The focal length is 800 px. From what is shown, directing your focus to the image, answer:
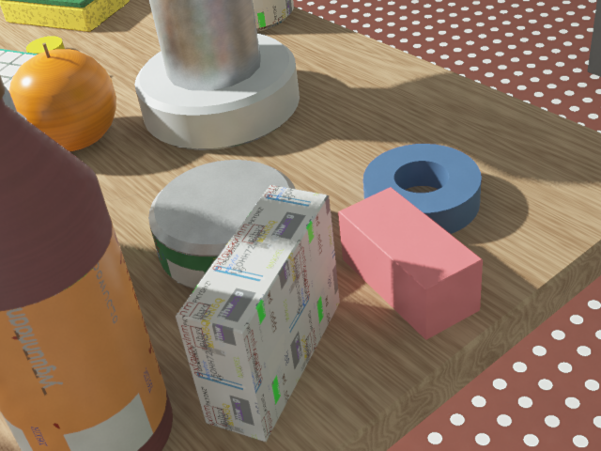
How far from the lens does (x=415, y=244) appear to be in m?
0.402

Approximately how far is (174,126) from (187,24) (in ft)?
0.226

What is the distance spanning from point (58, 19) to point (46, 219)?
510mm

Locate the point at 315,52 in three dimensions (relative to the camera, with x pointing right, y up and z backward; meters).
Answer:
(0.012, 0.140, -0.647)

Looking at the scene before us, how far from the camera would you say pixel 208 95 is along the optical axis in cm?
54.1

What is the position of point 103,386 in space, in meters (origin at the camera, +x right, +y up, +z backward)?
(-0.078, -0.064, -0.317)

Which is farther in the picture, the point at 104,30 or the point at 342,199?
the point at 104,30

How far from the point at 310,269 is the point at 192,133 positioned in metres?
0.202

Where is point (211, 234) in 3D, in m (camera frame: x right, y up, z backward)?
(-0.047, -0.005, -0.426)

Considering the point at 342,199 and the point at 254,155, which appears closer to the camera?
the point at 342,199

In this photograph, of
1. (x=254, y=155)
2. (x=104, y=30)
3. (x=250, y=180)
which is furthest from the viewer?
(x=104, y=30)

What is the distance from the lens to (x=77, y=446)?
1.080ft

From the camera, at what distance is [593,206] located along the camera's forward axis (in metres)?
0.466

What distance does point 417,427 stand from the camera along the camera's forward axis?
1347mm

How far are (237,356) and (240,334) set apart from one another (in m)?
0.016

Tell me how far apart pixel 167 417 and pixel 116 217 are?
0.174 m

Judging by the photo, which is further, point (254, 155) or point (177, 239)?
point (254, 155)

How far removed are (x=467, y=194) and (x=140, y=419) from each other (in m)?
0.222

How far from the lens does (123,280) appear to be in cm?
31.5

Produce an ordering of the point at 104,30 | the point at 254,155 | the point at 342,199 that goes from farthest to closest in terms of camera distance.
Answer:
the point at 104,30 > the point at 254,155 > the point at 342,199

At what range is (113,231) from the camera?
30.8 cm

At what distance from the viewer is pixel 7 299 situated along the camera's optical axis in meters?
0.275

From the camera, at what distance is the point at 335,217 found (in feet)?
1.581
